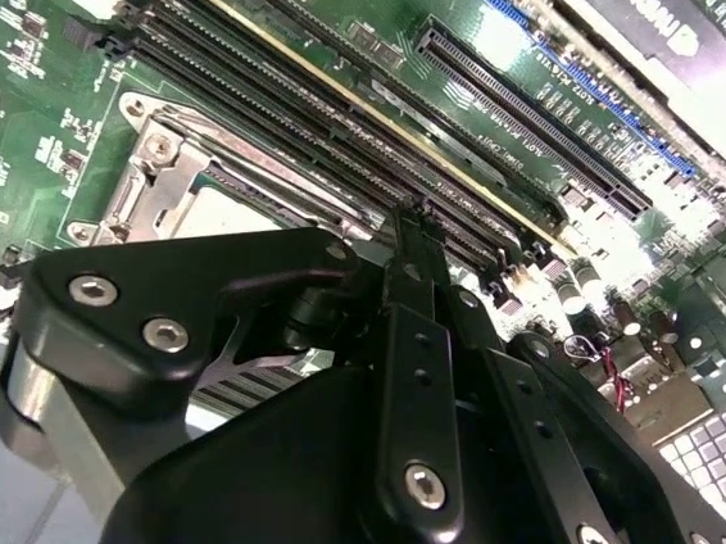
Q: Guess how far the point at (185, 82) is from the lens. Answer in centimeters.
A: Around 14.7 cm.
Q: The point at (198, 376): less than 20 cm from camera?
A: Yes.
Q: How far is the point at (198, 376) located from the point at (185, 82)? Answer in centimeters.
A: Around 10.6 cm.
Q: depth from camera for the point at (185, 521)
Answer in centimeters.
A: Around 5.4 cm.
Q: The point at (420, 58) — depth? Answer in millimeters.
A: Around 143 mm.
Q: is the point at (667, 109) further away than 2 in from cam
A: Yes.
